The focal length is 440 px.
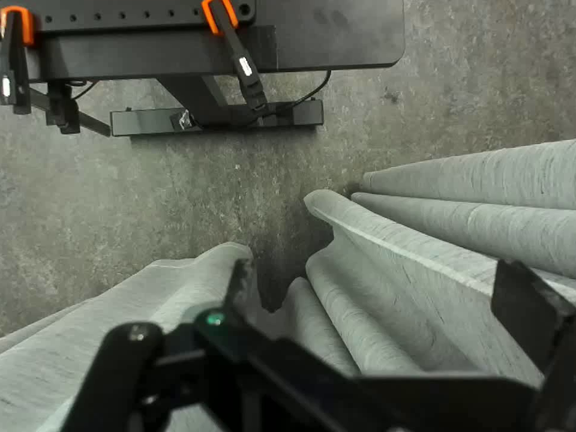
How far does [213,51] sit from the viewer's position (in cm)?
46.9

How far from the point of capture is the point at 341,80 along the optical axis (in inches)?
53.82

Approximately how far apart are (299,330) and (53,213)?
985 mm

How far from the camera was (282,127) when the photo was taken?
53.79 inches

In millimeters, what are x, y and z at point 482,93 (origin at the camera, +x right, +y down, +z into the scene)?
(604, -382, 1372)

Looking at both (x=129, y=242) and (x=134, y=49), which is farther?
(x=129, y=242)

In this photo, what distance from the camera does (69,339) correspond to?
1.957 feet

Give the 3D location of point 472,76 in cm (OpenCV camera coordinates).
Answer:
(57.3, -43.4, 137.0)

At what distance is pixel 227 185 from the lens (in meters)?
1.370

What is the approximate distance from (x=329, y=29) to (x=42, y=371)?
499 mm

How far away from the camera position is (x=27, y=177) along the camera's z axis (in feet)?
4.507

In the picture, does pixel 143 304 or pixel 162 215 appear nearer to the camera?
pixel 143 304

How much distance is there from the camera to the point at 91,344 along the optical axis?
0.598 m

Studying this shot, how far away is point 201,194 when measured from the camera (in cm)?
137.1

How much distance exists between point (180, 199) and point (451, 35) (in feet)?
3.223

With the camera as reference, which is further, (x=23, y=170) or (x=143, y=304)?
(x=23, y=170)

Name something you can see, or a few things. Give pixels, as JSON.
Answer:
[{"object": "black perforated plate", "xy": [111, 8]}]

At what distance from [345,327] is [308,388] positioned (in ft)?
1.461
